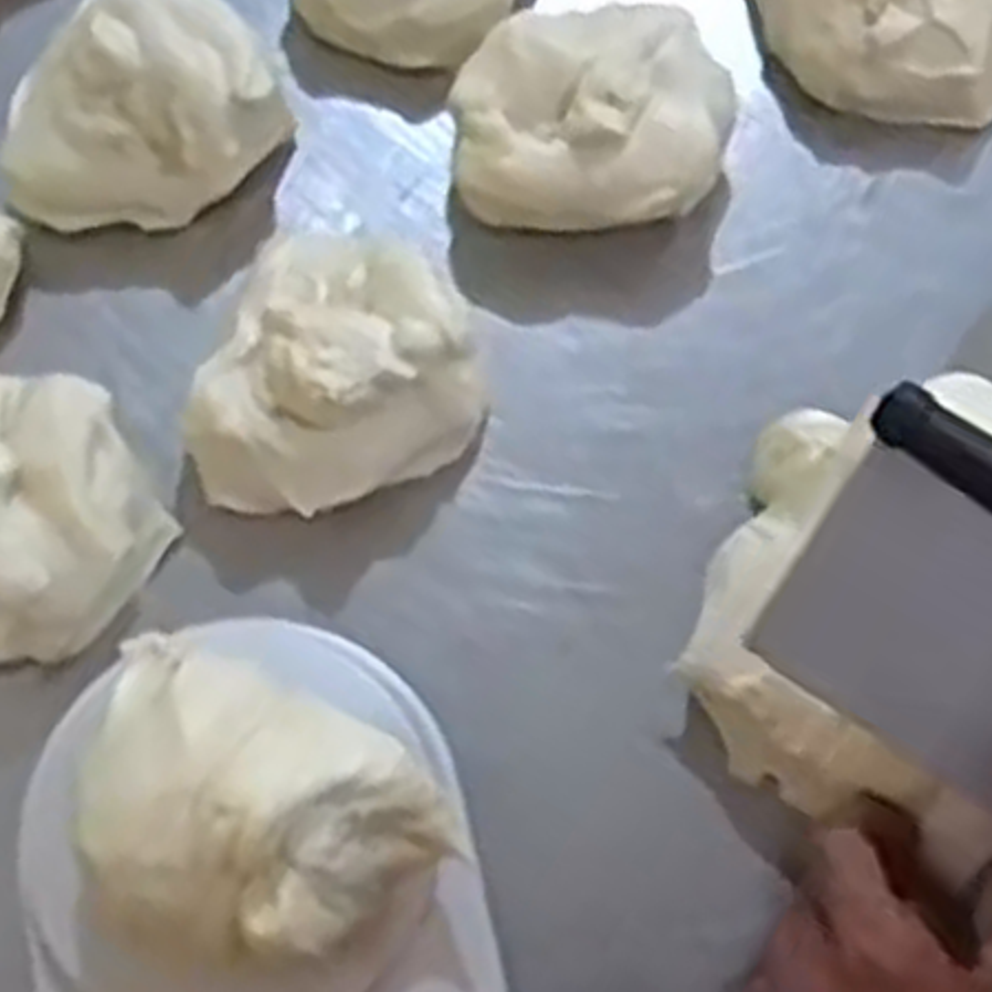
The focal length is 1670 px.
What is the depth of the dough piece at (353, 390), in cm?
60.0
